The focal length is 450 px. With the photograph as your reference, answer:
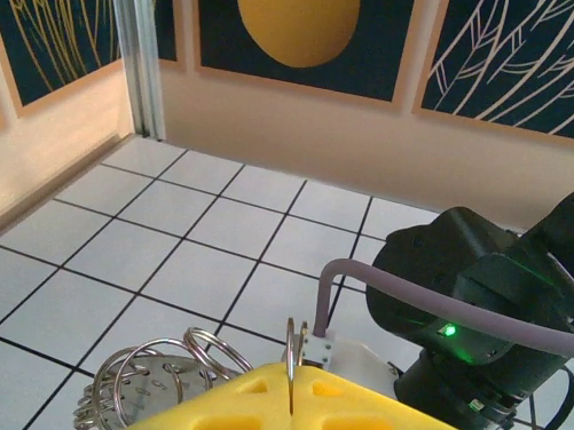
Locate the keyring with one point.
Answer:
(148, 387)

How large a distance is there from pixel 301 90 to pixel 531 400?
19.86 inches

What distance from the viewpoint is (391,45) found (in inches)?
24.50

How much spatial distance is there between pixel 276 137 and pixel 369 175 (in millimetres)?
165

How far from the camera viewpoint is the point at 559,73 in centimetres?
57.5

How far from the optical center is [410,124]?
67.4 centimetres

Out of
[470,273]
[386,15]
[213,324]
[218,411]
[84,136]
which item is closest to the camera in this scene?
[218,411]

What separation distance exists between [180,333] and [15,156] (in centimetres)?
33.1

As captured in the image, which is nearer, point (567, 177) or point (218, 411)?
point (218, 411)

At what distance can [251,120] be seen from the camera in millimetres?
756

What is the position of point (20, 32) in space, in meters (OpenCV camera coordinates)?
(-0.316, -0.216, 0.532)

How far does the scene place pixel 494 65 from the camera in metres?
0.59

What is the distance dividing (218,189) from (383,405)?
589 mm

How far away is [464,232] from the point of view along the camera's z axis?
0.21 meters

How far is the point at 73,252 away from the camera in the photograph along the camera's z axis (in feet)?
1.72

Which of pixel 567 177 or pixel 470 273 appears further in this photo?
pixel 567 177

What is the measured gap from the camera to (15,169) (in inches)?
22.56

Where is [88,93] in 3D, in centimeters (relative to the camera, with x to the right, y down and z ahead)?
(-29.4, -18.1, 67.0)
